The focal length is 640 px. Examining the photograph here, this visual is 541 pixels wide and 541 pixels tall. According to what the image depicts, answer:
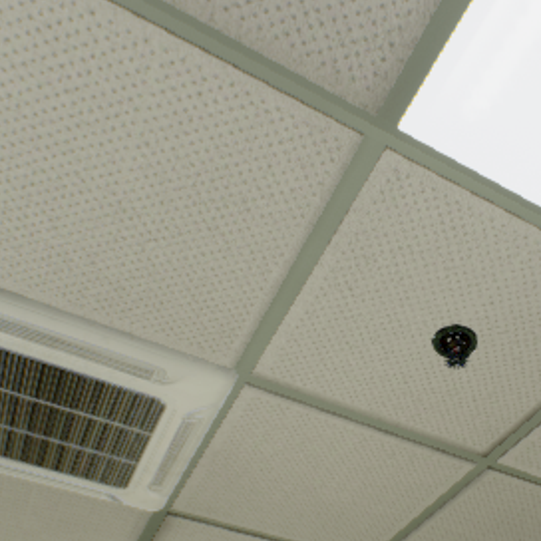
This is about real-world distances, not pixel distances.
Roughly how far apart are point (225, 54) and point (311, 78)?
0.19 metres

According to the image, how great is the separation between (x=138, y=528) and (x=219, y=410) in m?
1.00

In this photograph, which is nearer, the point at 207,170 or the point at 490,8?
the point at 490,8

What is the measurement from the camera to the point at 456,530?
2.63m

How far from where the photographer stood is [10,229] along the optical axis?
1.92 meters

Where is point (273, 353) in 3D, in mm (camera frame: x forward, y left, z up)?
(2069, -20, -271)

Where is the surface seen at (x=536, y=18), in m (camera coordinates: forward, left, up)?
(1.31, -0.55, 0.52)

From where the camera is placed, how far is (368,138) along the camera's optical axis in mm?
1560

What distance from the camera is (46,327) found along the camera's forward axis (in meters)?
2.09

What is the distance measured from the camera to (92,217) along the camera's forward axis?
1.85m

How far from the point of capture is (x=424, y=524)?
103 inches

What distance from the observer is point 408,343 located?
1943 mm

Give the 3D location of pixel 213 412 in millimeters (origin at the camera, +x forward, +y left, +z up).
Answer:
(2261, 183, -503)

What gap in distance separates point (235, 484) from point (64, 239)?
1.24 metres

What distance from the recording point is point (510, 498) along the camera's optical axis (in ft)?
7.91

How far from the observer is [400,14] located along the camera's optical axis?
4.47ft

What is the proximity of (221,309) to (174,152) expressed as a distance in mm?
510

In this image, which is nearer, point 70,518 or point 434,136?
point 434,136

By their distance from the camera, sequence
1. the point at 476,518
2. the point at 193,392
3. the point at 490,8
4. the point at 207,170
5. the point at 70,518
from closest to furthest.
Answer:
1. the point at 490,8
2. the point at 207,170
3. the point at 193,392
4. the point at 476,518
5. the point at 70,518

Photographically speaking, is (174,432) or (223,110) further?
(174,432)

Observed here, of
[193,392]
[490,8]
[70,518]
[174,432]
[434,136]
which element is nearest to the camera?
[490,8]

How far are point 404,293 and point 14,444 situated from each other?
5.16 ft

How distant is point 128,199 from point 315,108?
0.56m
